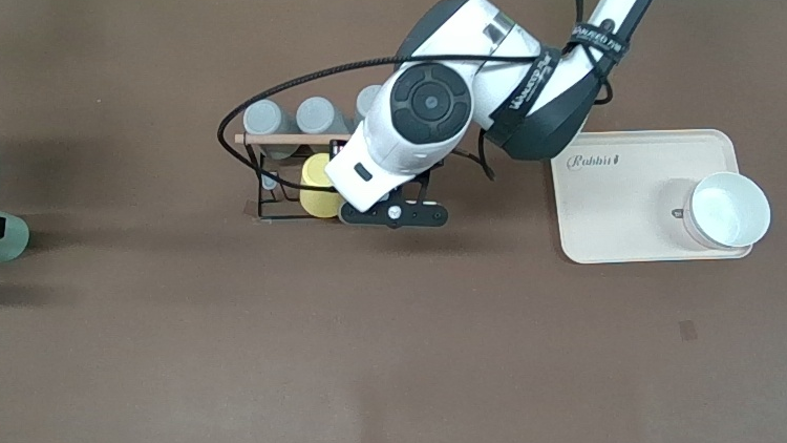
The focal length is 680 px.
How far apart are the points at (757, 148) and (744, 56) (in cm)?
17.4
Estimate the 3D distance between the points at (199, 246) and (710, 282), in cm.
80.7
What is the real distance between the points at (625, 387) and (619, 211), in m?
0.28
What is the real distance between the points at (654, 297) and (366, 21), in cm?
66.6
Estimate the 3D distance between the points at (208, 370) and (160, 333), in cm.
9.5
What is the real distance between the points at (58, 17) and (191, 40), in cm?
24.9
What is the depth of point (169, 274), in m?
1.08
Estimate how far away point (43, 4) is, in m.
1.24
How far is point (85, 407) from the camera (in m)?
1.01
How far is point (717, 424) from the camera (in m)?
1.00
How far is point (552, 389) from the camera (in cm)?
101.9
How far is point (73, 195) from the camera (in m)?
1.12
